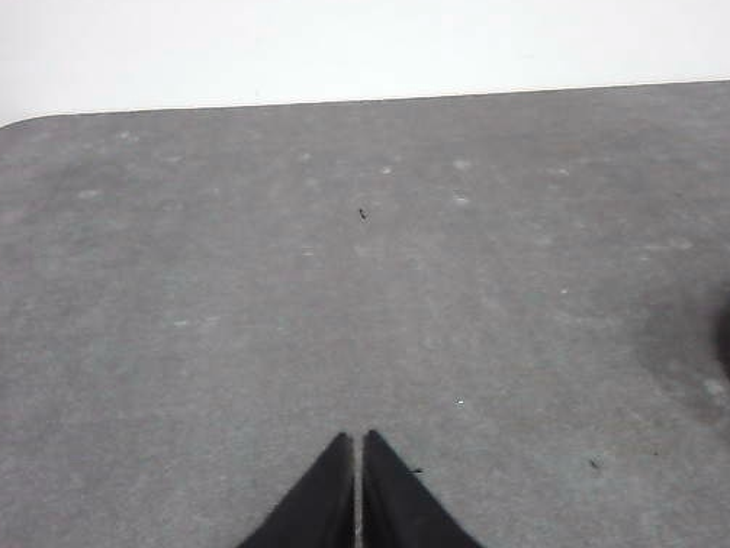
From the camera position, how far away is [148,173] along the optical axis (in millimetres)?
552

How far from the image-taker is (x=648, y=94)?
2.331ft

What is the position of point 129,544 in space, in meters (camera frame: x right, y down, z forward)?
(-0.088, 0.101, 0.244)

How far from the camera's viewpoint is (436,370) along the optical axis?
0.327 m

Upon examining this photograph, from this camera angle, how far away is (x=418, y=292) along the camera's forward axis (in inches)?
15.29

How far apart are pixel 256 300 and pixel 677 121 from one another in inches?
18.40

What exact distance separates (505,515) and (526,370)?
91mm

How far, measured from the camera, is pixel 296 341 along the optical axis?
349 millimetres

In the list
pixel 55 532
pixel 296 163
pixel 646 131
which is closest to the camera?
pixel 55 532

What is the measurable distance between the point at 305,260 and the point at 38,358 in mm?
163

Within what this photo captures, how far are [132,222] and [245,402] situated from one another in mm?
221

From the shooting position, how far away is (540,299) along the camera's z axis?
380mm

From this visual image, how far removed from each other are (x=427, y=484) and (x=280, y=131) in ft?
1.463

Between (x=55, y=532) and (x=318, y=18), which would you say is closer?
(x=55, y=532)

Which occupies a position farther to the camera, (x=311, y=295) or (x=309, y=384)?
(x=311, y=295)

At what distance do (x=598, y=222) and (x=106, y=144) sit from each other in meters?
0.437

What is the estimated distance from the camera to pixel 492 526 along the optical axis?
0.248 metres

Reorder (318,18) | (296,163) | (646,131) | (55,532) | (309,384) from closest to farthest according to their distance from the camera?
(55,532)
(309,384)
(296,163)
(646,131)
(318,18)

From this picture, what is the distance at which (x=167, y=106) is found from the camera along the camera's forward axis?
0.693 m

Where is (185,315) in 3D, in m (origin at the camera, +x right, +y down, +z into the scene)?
(-0.102, 0.024, 0.373)

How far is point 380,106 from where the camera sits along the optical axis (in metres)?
0.698

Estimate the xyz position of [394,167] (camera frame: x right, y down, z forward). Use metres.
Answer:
(0.024, -0.090, 0.556)

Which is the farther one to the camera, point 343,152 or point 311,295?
point 343,152
